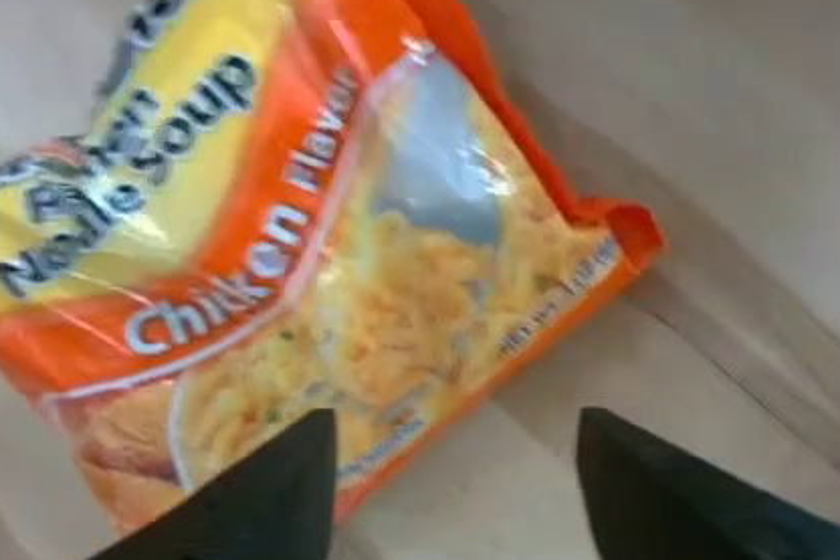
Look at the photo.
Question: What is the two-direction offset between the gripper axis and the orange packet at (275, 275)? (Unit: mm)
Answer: left by 35 millimeters, up by 23 millimeters

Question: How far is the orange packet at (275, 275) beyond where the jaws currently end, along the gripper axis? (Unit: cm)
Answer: 2.0 centimeters

